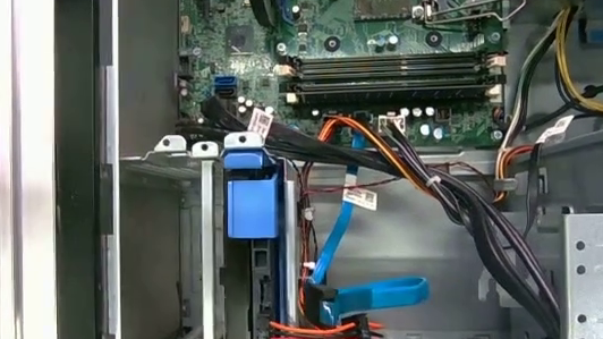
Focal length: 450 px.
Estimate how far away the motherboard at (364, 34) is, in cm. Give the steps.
Real size ≈ 24.7 cm
Edge pixels: (180, 31), (504, 37)
Size in the image = √((504 − 180)² + (37 − 31)²) = 324 px
Distance = focal length × real size ÷ size in the image = 450 × 24.7 ÷ 324 = 34.3 cm
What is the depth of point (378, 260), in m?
0.36
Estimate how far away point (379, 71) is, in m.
0.33
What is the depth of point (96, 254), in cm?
20.0
